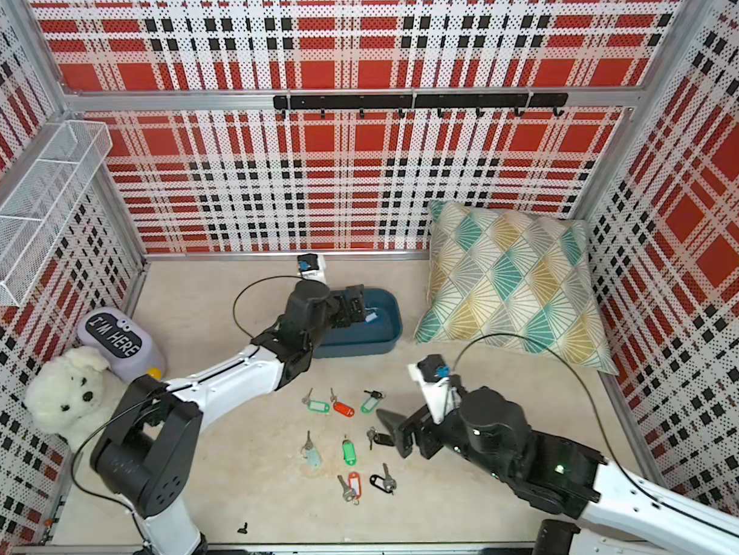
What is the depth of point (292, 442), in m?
0.90
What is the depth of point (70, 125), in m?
0.90
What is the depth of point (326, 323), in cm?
76.9
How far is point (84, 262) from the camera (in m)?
1.02
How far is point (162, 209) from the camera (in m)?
1.17
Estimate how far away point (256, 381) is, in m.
0.61
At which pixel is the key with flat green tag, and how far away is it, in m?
(320, 407), 0.949 m
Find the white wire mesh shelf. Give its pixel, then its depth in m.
(4, 264), 0.701 m
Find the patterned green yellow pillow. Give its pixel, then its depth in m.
(484, 282), 0.968 m
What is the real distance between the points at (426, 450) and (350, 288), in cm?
30.4
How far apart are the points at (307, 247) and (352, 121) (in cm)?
40.4
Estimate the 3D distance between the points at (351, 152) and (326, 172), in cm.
8.4
